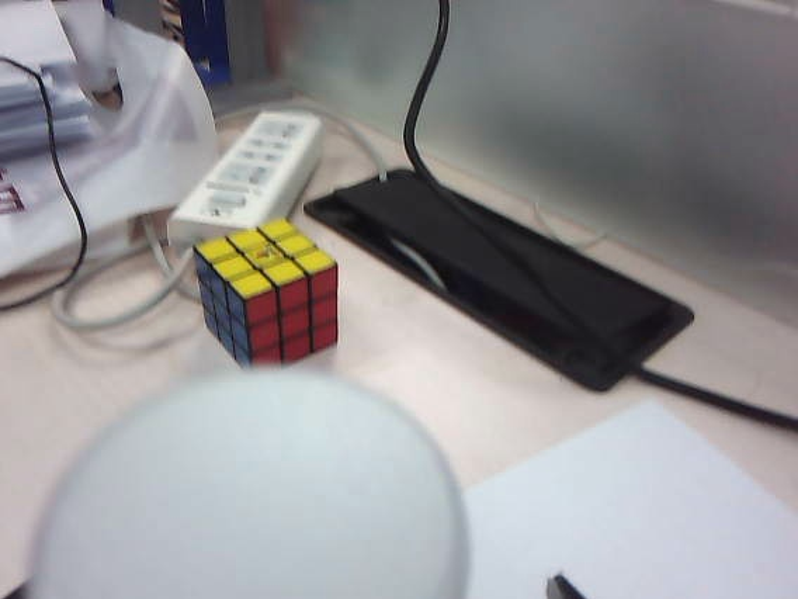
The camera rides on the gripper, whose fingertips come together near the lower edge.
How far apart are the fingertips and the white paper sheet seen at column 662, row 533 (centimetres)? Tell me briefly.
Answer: Close to 24.2 cm.
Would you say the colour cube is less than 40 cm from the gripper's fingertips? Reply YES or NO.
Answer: YES
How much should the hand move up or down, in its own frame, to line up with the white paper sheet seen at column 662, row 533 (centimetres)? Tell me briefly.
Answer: It's 14.1 cm down.
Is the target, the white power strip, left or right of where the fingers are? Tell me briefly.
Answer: Left!
